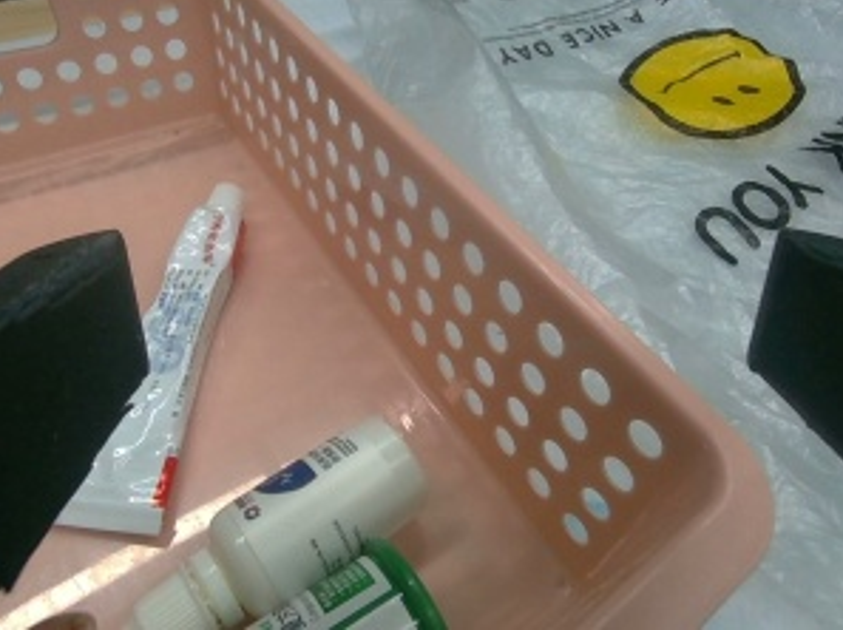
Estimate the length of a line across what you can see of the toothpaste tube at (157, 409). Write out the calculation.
Physical size ~ 11.7 cm
Edges: (106, 530), (241, 217)
Apparent size = sqrt((241 - 106)**2 + (530 - 217)**2) = 341 px
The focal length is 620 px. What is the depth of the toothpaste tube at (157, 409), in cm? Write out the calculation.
Distance = focal length * physical size / apparent size = 620 * 11.7 / 341 = 21.3 cm
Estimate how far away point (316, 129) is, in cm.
21.9
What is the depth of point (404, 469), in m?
0.162
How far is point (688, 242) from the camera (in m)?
0.271
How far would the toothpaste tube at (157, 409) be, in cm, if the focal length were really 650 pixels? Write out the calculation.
Distance = focal length * physical size / apparent size = 650 * 11.7 / 341 = 22.3 cm
